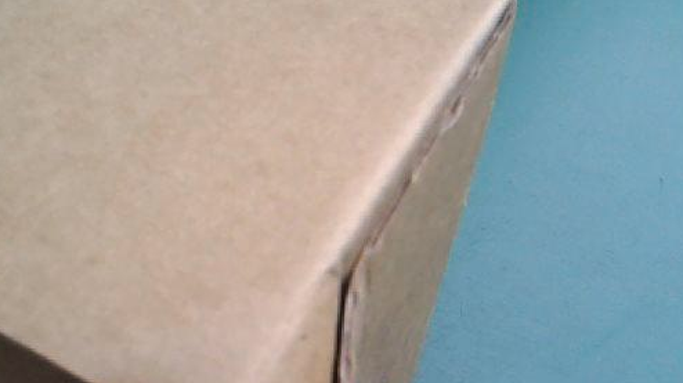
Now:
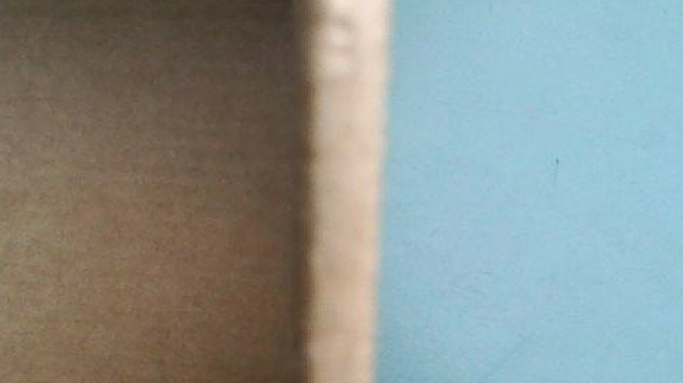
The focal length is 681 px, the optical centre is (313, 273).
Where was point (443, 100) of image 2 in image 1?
[565, 124]
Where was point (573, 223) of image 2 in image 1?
[675, 222]
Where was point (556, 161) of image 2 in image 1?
[658, 177]
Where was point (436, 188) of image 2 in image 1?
[561, 182]
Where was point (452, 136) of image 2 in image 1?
[573, 148]
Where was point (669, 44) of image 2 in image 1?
out of view
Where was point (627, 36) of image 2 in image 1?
out of view
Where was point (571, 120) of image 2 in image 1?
[668, 151]
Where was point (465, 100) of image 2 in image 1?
[582, 126]
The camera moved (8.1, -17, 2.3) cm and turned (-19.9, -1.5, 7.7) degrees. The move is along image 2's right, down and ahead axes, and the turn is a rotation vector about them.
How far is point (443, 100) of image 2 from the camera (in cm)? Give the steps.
Same point in image 1: (565, 124)
Lens distortion: small
Without the rotation = (565, 124) rotated by (19.9, 1.5, -7.7) degrees = (586, -202)
Shift in y = -202 - 100 = -302 px
Pixels from centre = -202 - 273 = -475 px
Depth = (focal length * move down - pixels from centre * move ahead) / shift = (681 * (-17) - (-475) * 2.3) / (-302) = (-11577 - (-1092.5)) / (-302) = -10484.5 / (-302) = 34.7 cm
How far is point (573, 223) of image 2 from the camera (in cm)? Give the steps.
Same point in image 1: (675, 222)
Lens distortion: small
Without the rotation = (675, 222) rotated by (19.9, 1.5, -7.7) degrees = (711, -93)
Shift in y = -93 - 223 = -316 px
Pixels from centre = -93 - 273 = -366 px
Depth = (focal length * move down - pixels from centre * move ahead) / shift = (681 * (-17) - (-366) * 2.3) / (-316) = (-11577 - (-841.8)) / (-316) = -10735.2 / (-316) = 34.0 cm
